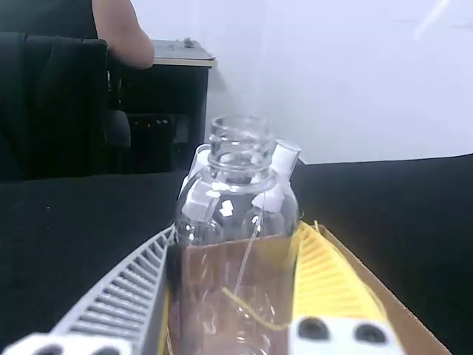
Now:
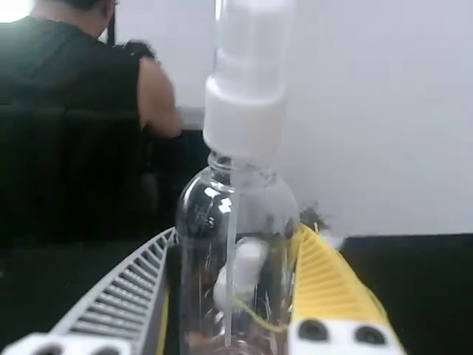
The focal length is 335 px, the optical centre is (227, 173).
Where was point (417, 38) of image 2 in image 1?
out of view
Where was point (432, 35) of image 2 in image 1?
out of view
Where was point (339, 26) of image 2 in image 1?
out of view
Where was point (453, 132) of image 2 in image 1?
[424, 58]
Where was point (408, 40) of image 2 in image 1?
out of view
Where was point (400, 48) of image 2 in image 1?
out of view
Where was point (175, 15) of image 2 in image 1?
out of view
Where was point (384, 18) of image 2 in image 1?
out of view
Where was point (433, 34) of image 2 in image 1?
out of view
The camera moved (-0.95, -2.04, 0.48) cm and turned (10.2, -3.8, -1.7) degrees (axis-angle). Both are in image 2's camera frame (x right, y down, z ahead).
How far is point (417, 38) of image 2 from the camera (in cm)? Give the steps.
Same point in image 1: out of view, so can't triangulate
Estimated depth ≈ 90.8 cm
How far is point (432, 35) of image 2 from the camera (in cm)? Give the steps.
Same point in image 1: out of view, so can't triangulate
Estimated depth ≈ 87.8 cm
